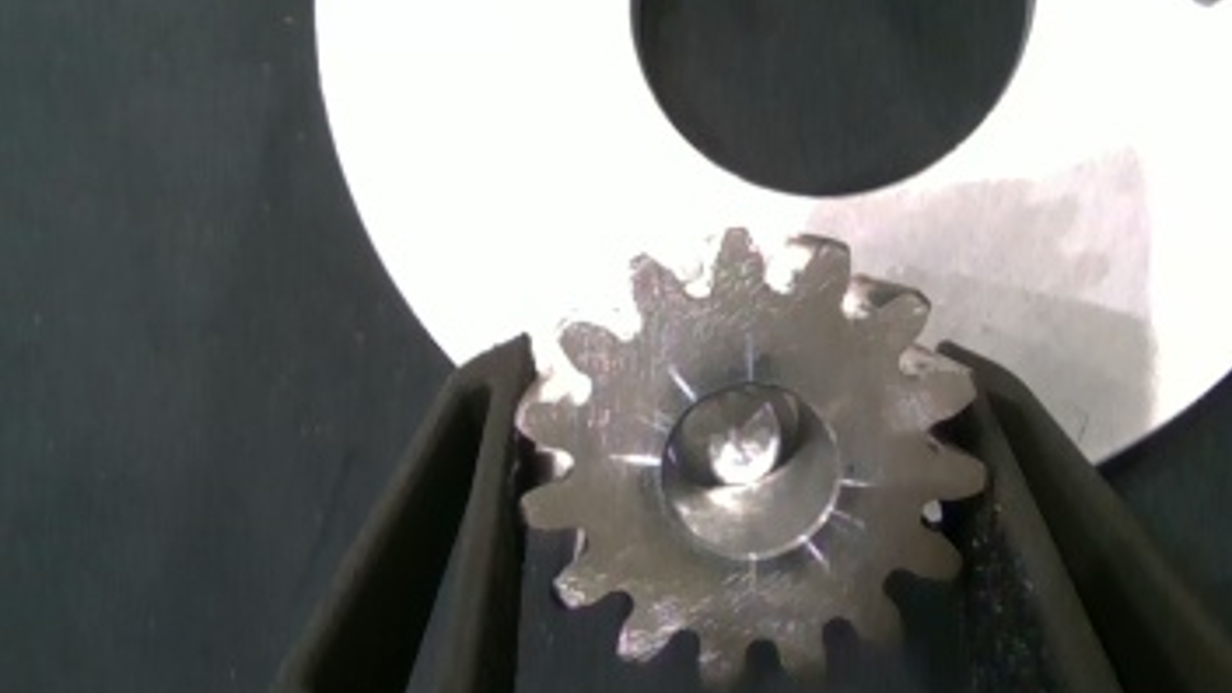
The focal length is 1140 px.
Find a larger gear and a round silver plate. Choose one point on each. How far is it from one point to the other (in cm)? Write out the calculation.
Larger gear: at (747, 491), depth ≈ 10.5 cm
Round silver plate: at (1111, 239), depth ≈ 14.5 cm
Offset across the image ≈ 5.8 cm
Depth offset = 14.5 − 10.5 = 4.0 cm
Straight-line distance = √(offset across the image² + depth offset²) = √(5.8² + 4.0²) = 7.0 cm
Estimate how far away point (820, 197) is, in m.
0.151
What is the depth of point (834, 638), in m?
0.161
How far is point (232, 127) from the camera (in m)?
0.167
